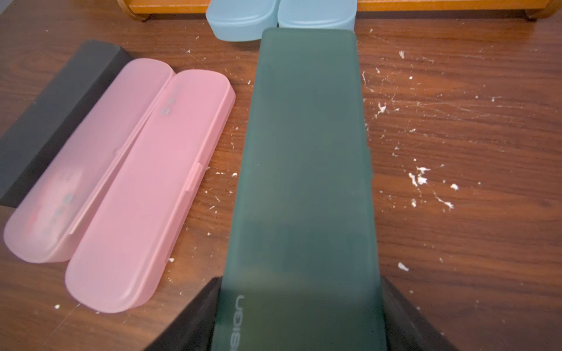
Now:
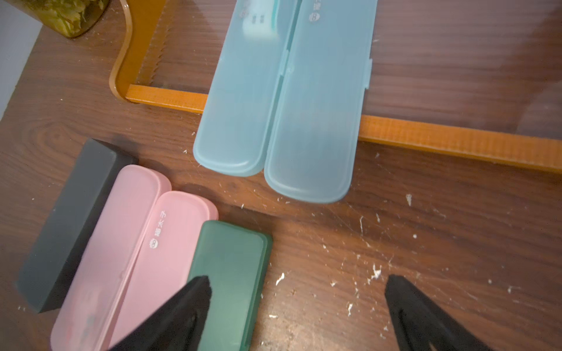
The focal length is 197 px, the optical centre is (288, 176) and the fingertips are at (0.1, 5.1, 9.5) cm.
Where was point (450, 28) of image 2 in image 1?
out of view
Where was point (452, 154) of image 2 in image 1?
[431, 6]
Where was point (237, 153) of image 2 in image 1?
[249, 11]
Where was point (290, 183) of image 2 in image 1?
[302, 19]
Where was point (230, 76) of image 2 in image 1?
out of view
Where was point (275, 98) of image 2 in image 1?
out of view
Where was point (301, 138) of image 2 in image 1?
out of view
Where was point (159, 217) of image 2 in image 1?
[174, 89]
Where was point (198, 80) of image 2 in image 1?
out of view
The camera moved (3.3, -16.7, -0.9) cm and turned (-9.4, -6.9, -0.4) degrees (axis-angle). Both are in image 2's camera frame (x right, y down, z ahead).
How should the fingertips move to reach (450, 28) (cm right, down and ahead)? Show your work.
Same point in image 1: out of view, so can't triangulate
Estimated depth ≈ 18.6 cm
Right of the camera ≈ 15.2 cm
Down from the camera ≈ -13.1 cm
From the fingertips = (right, down, depth) - fingertips = (15.2, -13.1, 18.6) - (0.1, 5.1, 9.5) = (15.1, -18.2, 9.1) cm
Is that point where the fingertips would close? no
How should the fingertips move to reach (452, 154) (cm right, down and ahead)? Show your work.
Same point in image 1: (431, 6)
Lens distortion: small
Without the rotation = (431, 6) rotated by (9.4, 6.9, 0.4) degrees = (508, -86)
Parallax in y = -86 - 154 = -240 px
Pixels from centre = -86 - 176 = -262 px
Depth = (focal length × move down - pixels from centre × move ahead) / parallax = (197 × (-16.7) - (-262) × (-0.9)) / (-240) = (-3289.9 - 235.8) / (-240) = -3525.7 / (-240) = 14.7 cm
Right of the camera = (x - centre x) × depth / focal length = (452 - 288) × 14.7 / 197 = 12.2 cm
Down from the camera = (y - centre y) × depth / focal length = (154 - 176) × 14.7 / 197 = -1.6 cm
From the fingertips = (right, down, depth) - fingertips = (12.2, -1.6, 14.7) - (0.1, 5.1, 9.5) = (12.1, -6.7, 5.2) cm
Is that point where the fingertips would close? no
